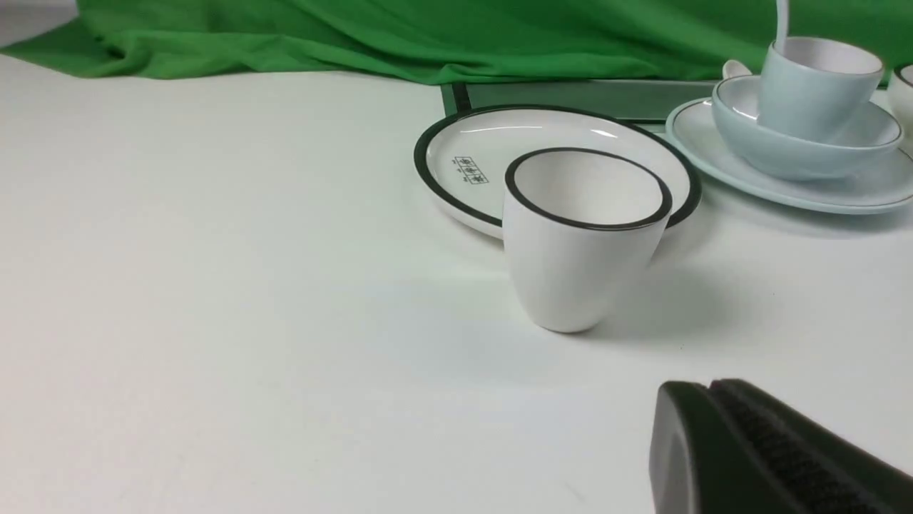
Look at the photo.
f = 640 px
> how far away is the black-rimmed cup @ x=588, y=202 from the camera in this shot
Roughly is fine.
13 inches
> Would the black-rimmed cup @ x=588, y=202 make it through a 2 inches-wide passage? True or false?
False
